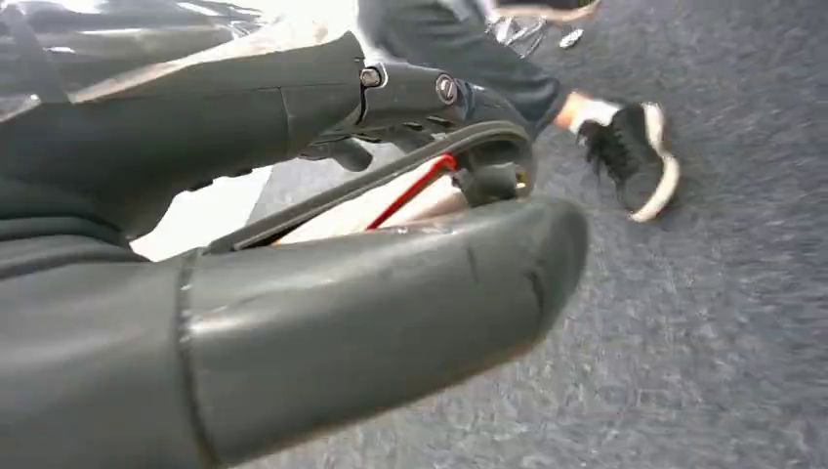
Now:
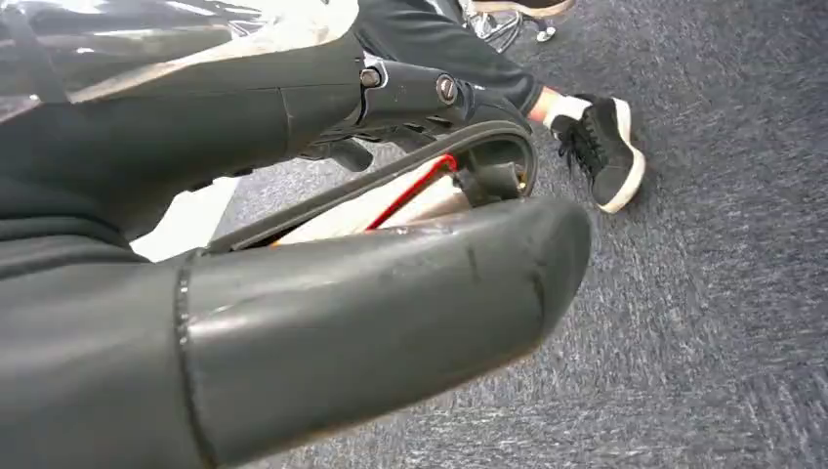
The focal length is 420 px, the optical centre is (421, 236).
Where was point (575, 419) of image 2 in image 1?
[603, 438]
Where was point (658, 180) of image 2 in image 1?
[691, 187]
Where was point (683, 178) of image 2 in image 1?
[719, 185]
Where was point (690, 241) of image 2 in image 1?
[728, 252]
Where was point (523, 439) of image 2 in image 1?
[549, 457]
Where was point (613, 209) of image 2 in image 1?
[644, 218]
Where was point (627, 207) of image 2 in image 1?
[658, 216]
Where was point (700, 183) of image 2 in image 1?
[737, 190]
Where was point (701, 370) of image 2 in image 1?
[740, 390]
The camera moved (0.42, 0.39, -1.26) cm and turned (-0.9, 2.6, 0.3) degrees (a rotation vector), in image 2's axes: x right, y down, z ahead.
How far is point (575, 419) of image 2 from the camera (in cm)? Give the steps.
In image 1: (603, 438)
Lens distortion: small
Corrected for the turn = (603, 438) rotated by (0.9, -2.6, -0.3) degrees = (581, 425)
Shift in x = 581 − 575 = 6 px, too small to triangulate
Depth by eye ≈ 58.5 cm
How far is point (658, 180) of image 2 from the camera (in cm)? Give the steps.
In image 1: (691, 187)
Lens distortion: small
Corrected for the turn = (691, 187) rotated by (0.9, -2.6, -0.3) degrees = (665, 180)
Shift in x = 665 − 658 = 7 px, too small to triangulate
Depth by eye ≈ 69.7 cm
